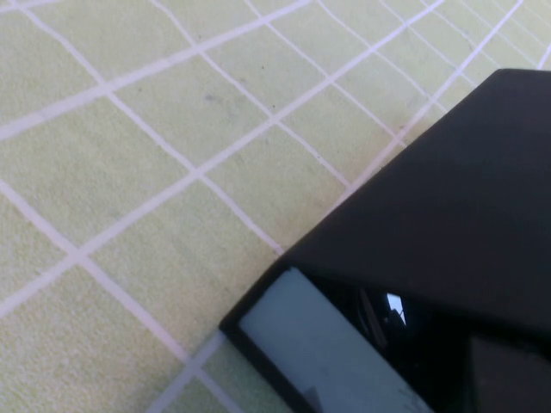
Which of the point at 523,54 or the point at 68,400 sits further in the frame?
the point at 523,54

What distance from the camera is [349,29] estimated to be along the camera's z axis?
0.275 m

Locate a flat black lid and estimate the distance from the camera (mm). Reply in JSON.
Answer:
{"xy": [448, 199], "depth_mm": 129}

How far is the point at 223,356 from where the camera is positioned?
0.134 metres

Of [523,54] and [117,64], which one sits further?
[523,54]

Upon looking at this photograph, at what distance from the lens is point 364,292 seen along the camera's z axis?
0.106 meters

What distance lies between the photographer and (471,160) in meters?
0.148

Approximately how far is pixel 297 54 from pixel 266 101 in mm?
42

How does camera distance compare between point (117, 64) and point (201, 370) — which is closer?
point (201, 370)

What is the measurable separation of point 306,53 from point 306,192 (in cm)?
8.4

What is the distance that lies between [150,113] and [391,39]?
17.5cm

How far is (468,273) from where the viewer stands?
0.103 metres

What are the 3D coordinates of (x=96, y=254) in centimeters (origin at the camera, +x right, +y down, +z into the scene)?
(-4.5, 1.1, 13.4)

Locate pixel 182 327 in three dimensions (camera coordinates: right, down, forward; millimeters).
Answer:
(-23, 29, 133)

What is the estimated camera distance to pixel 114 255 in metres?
0.136

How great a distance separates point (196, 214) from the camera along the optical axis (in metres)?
0.155

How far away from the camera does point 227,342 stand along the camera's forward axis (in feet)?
0.448

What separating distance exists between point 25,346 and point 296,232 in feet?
0.281
